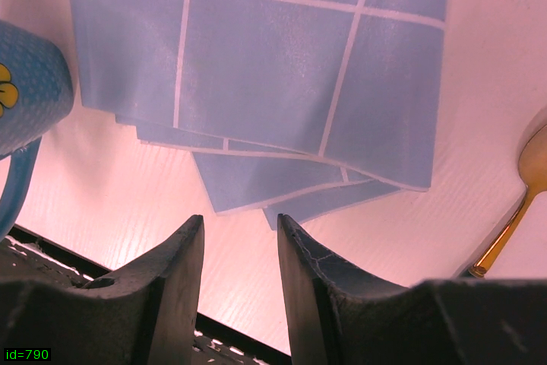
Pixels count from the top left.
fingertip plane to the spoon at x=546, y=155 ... 2.7 centimeters
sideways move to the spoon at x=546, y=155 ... 14.7 centimeters to the right
